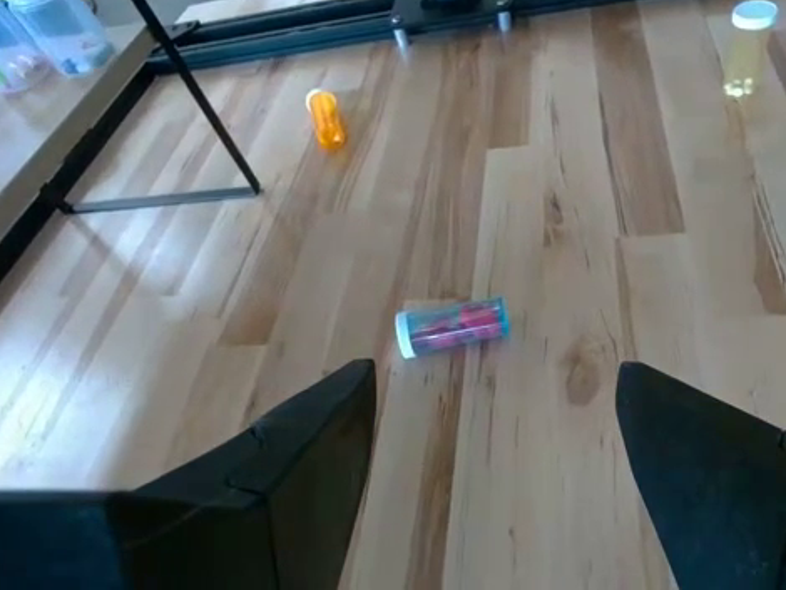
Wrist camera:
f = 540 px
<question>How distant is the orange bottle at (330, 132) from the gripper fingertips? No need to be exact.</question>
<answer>around 41 centimeters</answer>
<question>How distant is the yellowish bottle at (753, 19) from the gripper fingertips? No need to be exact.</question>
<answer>around 38 centimeters</answer>
